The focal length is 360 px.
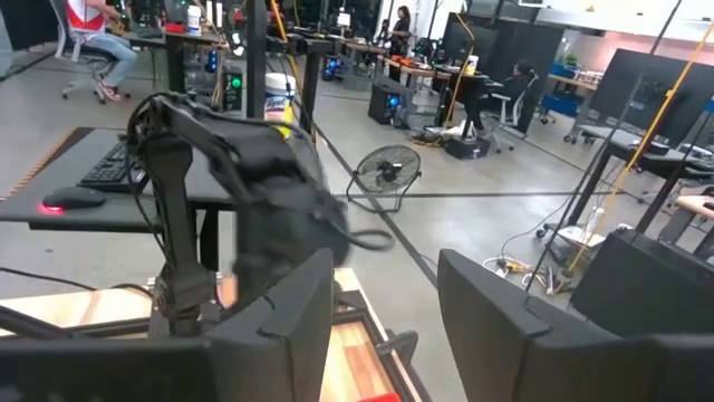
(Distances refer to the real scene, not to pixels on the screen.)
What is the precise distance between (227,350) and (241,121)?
39.0cm

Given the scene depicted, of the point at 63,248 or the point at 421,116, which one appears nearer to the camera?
the point at 63,248

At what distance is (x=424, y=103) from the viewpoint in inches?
219.45

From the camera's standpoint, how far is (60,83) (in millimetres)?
4414

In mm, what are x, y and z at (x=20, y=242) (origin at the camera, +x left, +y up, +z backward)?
(1867, -222, -2004)

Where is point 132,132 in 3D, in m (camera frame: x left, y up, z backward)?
(0.312, 0.100, -0.505)

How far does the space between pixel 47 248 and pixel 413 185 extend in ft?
9.430

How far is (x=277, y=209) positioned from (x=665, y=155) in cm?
283.7

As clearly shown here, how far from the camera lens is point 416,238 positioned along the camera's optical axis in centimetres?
279.8

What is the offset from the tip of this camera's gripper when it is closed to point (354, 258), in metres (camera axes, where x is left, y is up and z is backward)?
(0.006, -0.354, -2.333)

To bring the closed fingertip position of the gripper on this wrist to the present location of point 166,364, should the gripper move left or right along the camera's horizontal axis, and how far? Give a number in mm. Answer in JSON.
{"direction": "left", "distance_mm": 29}

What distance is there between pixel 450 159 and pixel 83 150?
158.12 inches

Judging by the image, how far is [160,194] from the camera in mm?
544

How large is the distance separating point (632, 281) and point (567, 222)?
1251 mm

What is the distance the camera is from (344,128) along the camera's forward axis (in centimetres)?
480.9

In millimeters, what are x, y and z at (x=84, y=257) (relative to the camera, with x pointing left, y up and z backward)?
(1503, -302, -1993)

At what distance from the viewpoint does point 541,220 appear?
344.8cm

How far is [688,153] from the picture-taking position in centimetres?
220.8

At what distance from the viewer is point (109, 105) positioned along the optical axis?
4.039m

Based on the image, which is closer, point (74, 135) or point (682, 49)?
point (74, 135)

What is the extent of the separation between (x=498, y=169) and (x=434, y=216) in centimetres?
180.8

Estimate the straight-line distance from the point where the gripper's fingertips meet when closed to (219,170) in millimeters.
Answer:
280

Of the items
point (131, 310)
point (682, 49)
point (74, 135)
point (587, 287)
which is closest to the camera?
point (131, 310)

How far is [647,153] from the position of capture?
2.261 metres

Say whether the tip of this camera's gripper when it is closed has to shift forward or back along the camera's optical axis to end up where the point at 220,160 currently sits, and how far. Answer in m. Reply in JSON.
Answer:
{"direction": "forward", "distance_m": 0.235}

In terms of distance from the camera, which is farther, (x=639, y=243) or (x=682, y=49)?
(x=682, y=49)

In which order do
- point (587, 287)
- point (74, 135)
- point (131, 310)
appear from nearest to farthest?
point (131, 310)
point (587, 287)
point (74, 135)
